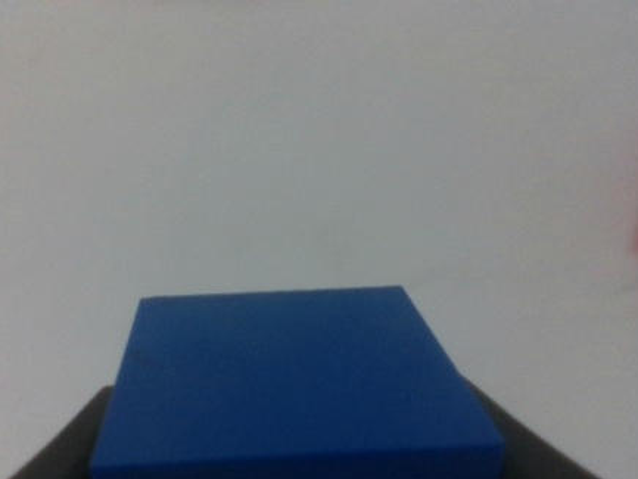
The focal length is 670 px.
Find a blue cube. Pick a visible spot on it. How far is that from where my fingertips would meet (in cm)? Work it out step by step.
Where the fingertips would meet: at (297, 429), depth ≈ 11.9 cm
Blue cube: at (292, 398), depth ≈ 11.6 cm
Forward = object depth - fingertip depth = 11.6 - 11.9 = -0.3 cm
Right of the fingertips ≈ -0.1 cm
Down from the fingertips ≈ -0.6 cm
Distance = √(forward² + right² + down²) = √((-0.3)² + (-0.1)² + (-0.6)²) = 0.7 cm
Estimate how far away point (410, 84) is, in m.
0.260
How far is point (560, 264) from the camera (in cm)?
27.1
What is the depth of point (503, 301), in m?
0.275
